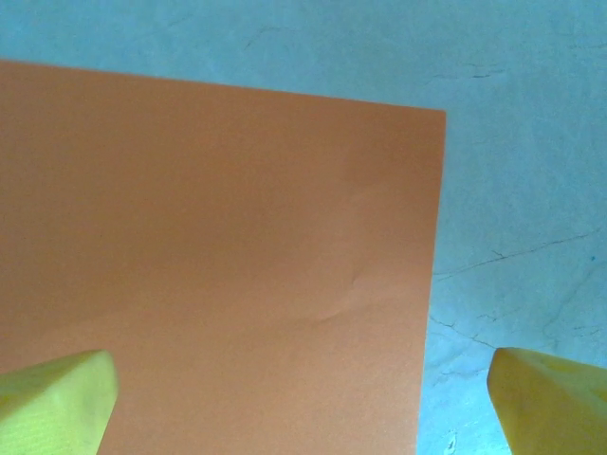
Operator: Depth to the spot at pixel <431, 231>, please. Use mm. Roughly is fine.
Robot: 157 mm
Operator: Please tell me the depth of the spot at pixel <395, 415> as seen from the camera. Use mm. Roughly is fine.
Robot: 164 mm
Operator: From where the camera sits, does the spot at pixel <424, 53> lie nearer than the spot at pixel <157, 113>?
Robot: no
Operator: Compute the norm of the vector from the spot at pixel <144, 268> to the spot at pixel <431, 231>. Use mm. Roughly is fine.
Robot: 113 mm
